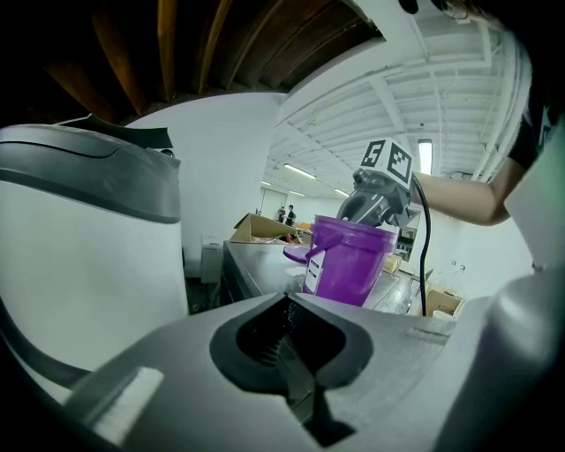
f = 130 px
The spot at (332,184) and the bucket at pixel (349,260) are 541.7 centimetres apart.
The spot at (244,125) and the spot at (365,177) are 154.6 centimetres apart.
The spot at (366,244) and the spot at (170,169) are 33.6 centimetres apart.
